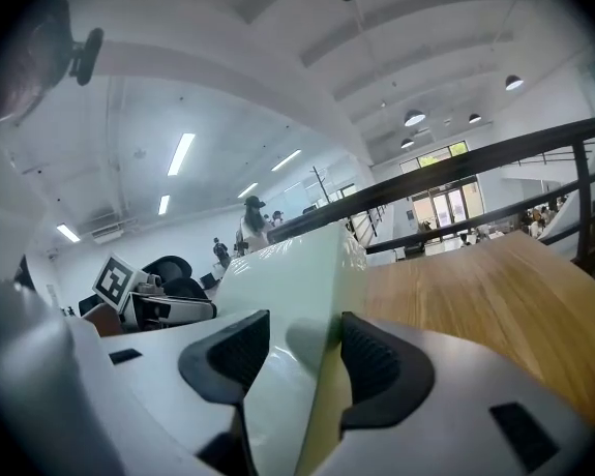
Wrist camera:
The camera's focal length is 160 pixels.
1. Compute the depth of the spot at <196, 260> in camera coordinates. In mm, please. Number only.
5353
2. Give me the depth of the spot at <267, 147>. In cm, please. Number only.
503.0
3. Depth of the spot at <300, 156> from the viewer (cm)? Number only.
563.9
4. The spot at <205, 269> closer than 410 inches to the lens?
yes
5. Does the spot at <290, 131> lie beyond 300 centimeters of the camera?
yes
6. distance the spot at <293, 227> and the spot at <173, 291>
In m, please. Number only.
0.655
